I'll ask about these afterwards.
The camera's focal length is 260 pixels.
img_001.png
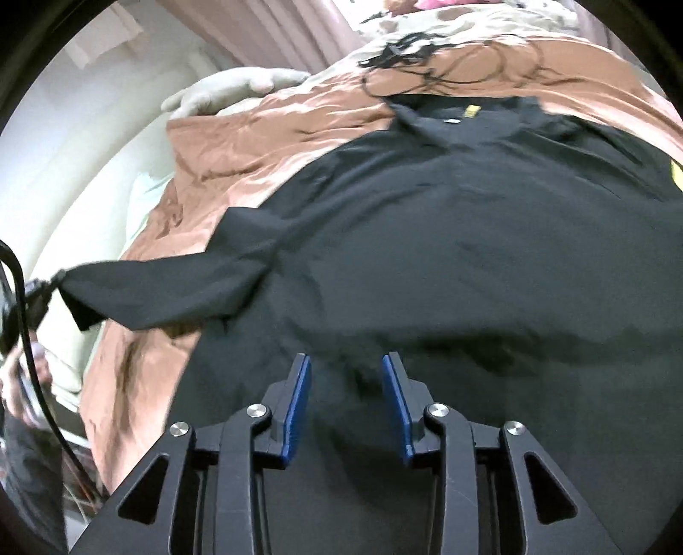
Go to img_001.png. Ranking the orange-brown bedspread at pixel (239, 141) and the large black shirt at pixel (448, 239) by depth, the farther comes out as the orange-brown bedspread.
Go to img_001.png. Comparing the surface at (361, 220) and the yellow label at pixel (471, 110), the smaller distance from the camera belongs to the surface at (361, 220).
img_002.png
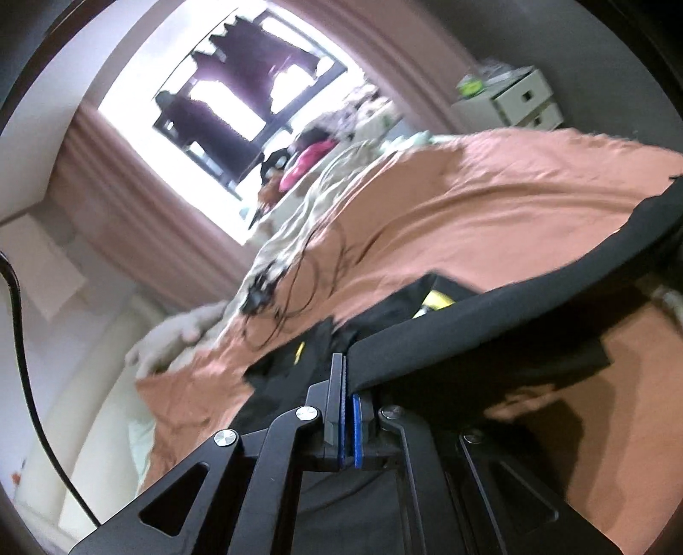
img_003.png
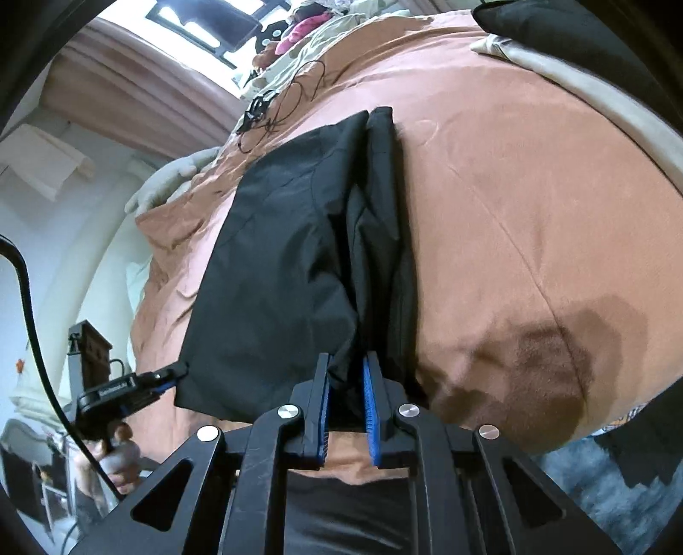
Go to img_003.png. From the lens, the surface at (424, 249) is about 17.7 centimetres away.
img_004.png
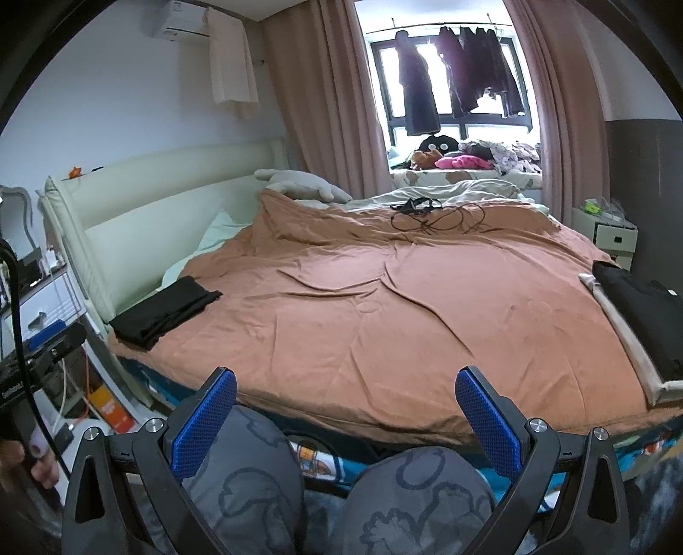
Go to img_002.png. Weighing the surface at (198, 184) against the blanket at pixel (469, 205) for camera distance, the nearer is the blanket at pixel (469, 205).
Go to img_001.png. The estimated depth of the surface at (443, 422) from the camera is 6.9 centimetres.
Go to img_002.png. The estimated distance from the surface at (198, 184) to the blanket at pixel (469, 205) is 224.0 centimetres.
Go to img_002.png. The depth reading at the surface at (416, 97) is 102.8 centimetres.
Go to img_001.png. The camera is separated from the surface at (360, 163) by 31.7 centimetres.
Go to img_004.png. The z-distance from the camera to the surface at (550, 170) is 117.8 centimetres.
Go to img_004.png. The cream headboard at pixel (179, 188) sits 116.6 centimetres from the camera.
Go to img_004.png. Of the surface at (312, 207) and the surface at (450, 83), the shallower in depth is the surface at (312, 207).
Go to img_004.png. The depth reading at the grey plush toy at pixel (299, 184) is 135.0 centimetres.
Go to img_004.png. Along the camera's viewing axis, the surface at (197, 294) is 68.5 centimetres out.
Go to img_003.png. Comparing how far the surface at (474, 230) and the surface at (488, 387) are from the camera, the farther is the surface at (474, 230).
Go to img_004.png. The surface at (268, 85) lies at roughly 163.7 centimetres from the camera.
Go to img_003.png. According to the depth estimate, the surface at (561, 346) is 9.6 centimetres from the camera.
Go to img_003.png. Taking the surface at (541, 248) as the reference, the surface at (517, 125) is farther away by 3.3 centimetres.
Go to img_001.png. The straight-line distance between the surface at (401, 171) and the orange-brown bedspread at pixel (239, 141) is 53.3 centimetres.
